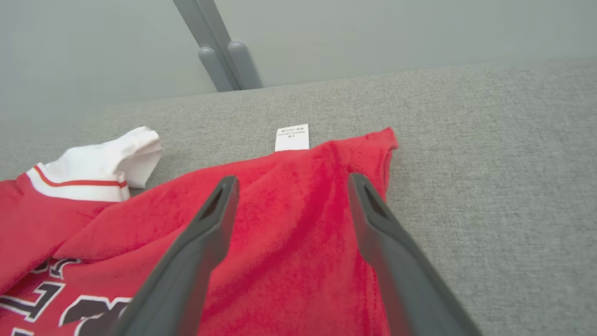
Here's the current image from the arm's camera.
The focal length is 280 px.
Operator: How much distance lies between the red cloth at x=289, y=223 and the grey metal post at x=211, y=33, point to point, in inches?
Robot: About 20.5 in apart.
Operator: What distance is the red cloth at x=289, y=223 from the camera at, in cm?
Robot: Depth: 14.2 cm.
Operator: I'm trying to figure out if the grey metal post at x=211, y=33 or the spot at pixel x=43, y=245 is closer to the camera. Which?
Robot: I'd say the spot at pixel x=43, y=245.
